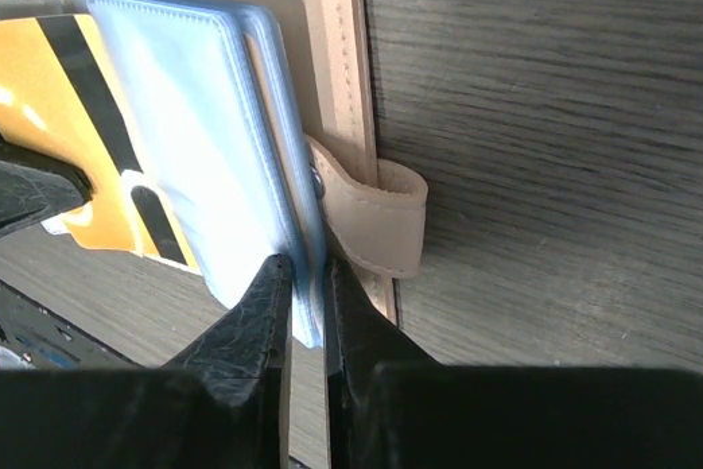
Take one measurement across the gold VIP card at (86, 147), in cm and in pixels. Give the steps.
Real size ≈ 8.5 cm
Edges: (13, 20), (148, 256)
Size in the image = √((148 - 13)² + (256 - 20)²) = 272 px
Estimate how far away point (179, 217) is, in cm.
17.0
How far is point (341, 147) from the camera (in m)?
0.12
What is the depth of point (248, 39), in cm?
11.3
